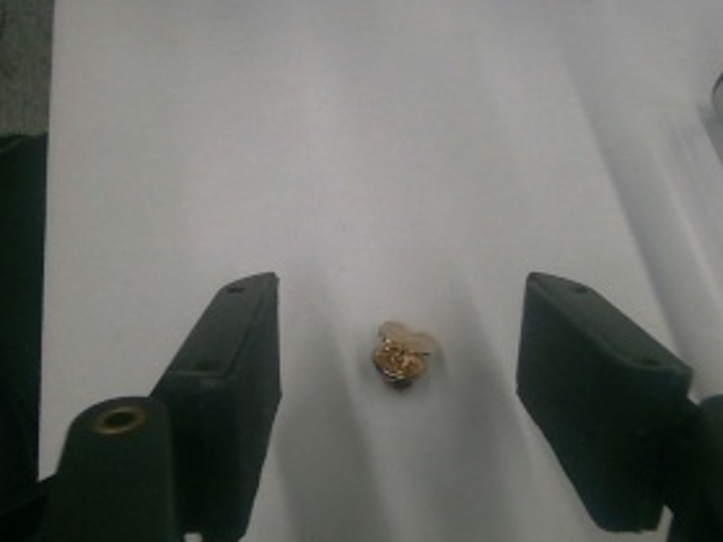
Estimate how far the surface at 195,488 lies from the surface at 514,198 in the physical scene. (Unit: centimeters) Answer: 9.6 centimeters
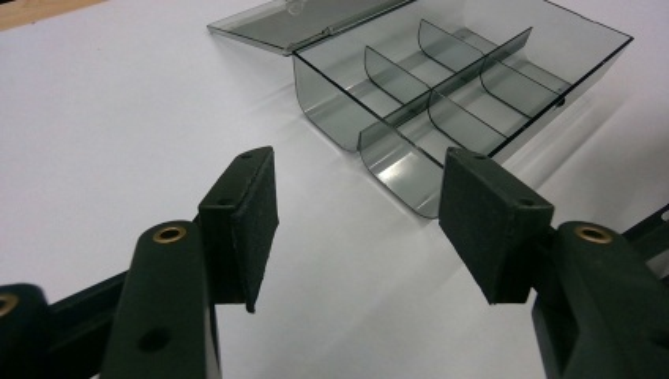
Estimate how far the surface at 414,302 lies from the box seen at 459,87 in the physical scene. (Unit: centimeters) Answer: 16.0 centimeters
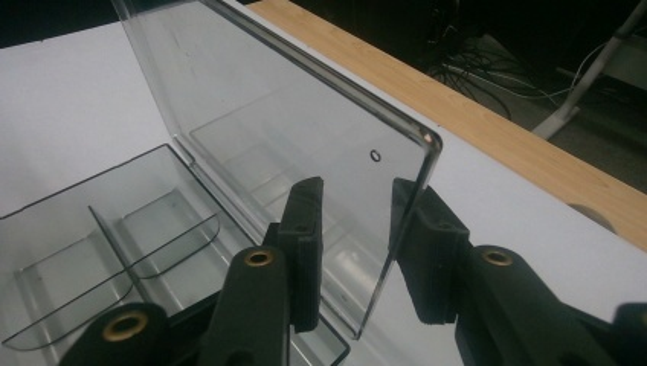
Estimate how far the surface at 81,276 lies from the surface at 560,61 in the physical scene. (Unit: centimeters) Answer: 199.7 centimeters
